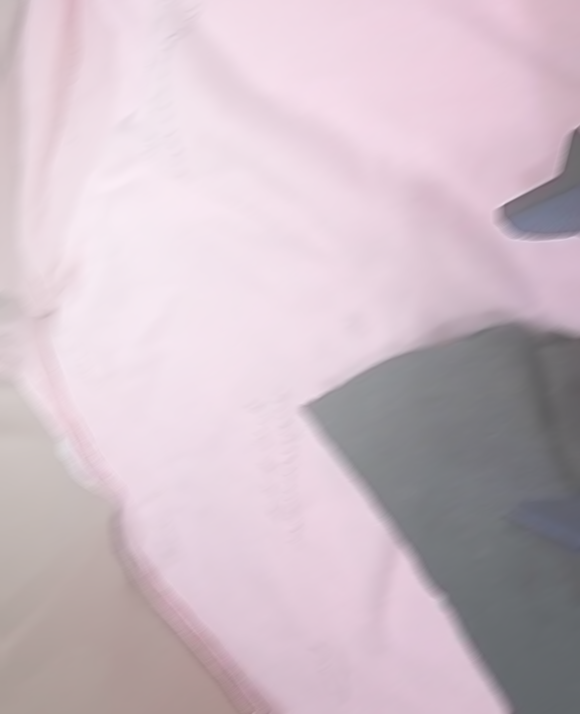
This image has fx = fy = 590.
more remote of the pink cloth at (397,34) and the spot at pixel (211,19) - The spot at pixel (211,19)
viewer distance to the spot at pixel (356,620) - 33.7 cm
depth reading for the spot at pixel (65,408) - 51.2 cm
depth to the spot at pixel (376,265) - 17.5 cm
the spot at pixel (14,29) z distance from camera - 30.7 cm
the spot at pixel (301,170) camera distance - 17.1 cm
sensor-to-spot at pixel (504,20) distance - 10.8 cm
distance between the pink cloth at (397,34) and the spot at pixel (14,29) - 30.0 cm
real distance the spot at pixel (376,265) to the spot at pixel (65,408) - 41.4 cm
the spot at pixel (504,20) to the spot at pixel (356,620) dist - 32.8 cm
